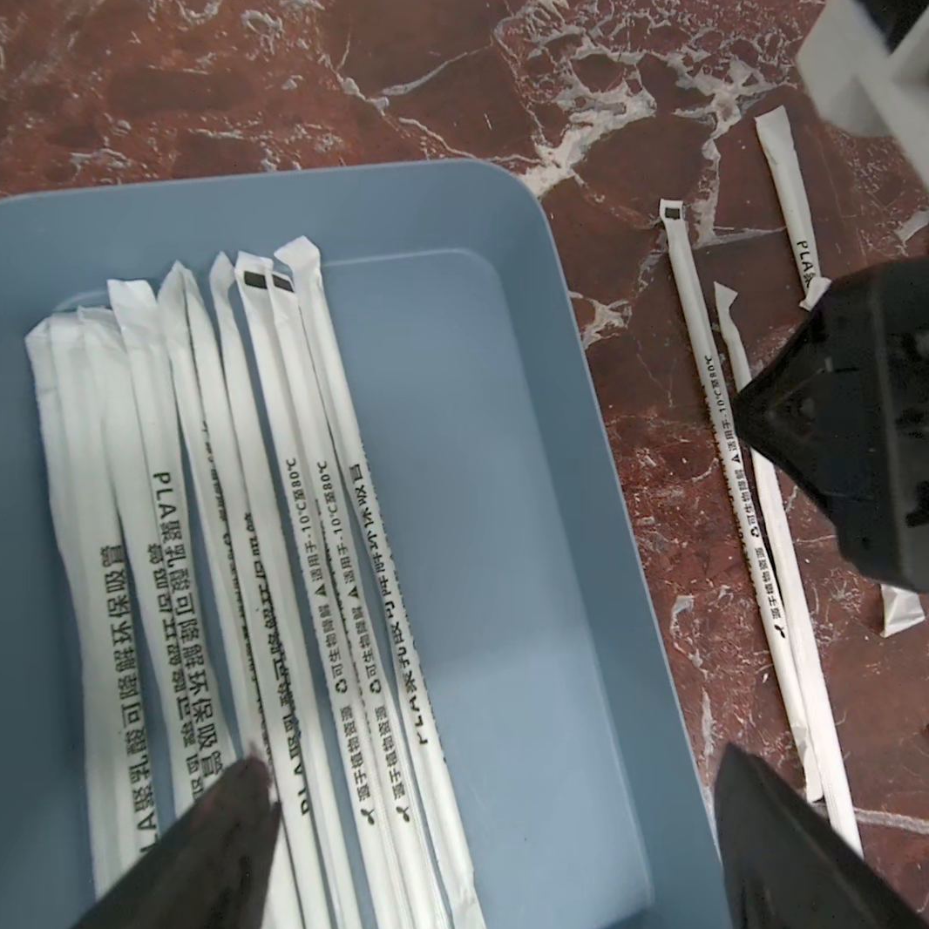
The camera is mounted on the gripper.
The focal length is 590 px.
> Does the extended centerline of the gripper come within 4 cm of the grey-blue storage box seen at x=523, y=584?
no
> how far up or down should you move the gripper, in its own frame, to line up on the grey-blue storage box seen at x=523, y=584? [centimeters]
5.0 down
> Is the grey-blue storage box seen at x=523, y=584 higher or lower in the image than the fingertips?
higher
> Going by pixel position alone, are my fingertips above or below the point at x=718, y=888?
above
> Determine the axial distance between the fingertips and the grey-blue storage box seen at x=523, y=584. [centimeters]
10.8
